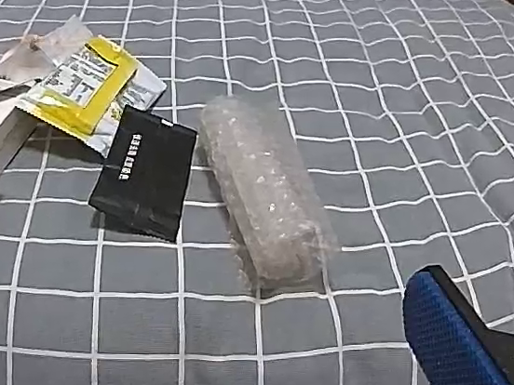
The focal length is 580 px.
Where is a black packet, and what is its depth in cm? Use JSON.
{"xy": [146, 171], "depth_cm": 39.3}
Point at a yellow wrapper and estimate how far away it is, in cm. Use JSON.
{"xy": [86, 84], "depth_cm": 43.9}
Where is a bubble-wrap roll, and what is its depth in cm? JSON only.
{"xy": [262, 199], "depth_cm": 34.5}
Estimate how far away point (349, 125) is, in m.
0.47
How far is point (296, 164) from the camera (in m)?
0.37
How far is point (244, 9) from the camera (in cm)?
62.1
